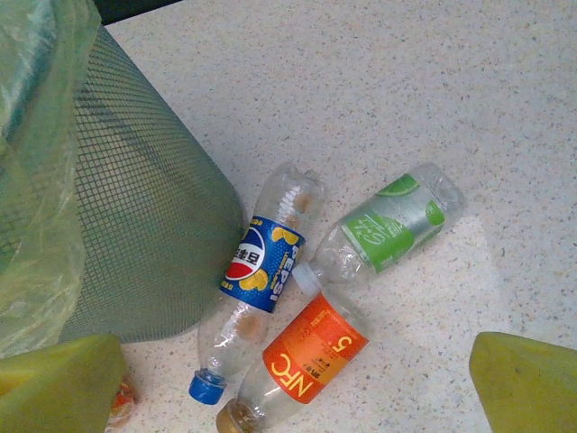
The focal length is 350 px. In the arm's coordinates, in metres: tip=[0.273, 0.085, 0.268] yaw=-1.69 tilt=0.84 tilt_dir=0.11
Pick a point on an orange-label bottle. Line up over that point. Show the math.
Orange-label bottle: at (319, 343)
Where the gripper would land: (358, 350)
Error right in the picture ≈ -0.029 m
Error up in the picture ≈ 0.006 m
Picture right, in the arm's axes = (cos(yaw), sin(yaw)) = (cos(-1.69), sin(-1.69)) = (-0.119, -0.993)
Picture up, in the arm's axes = (-sin(yaw), cos(yaw)) = (0.993, -0.119)
Move = error right × picture right + error up × picture up = -0.029 × (-0.119, -0.993) + 0.006 × (0.993, -0.119) = (0.009, 0.028) m
Goal = tip + move = (0.273, 0.085) + (0.009, 0.028) = (0.282, 0.113) m
Distance to move = √(0.009² + 0.028²) = 0.029 m
Lined up already (within 0.02 m)? 0.029 ≥ 0.02, so no
